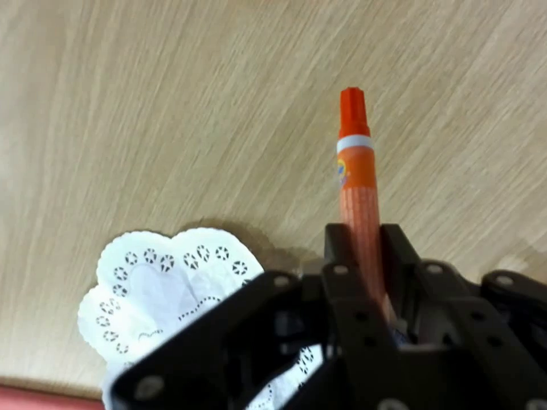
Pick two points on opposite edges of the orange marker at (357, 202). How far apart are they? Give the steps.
Real span ≈ 1.5 cm
Edges: (340, 204), (377, 201)
Apparent span = √((377 - 340)² + (204 - 201)²) = 37 px
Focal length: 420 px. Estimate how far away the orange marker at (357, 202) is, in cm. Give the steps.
Depth = focal length · real span / apparent span = 420 · 1.5 / 37 = 17.0 cm
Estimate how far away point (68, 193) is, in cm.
32.5
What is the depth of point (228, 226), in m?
0.30
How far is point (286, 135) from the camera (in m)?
0.27
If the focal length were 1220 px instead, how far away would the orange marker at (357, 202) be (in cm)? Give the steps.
Depth = focal length · real span / apparent span = 1220 · 1.5 / 37 = 49.5 cm
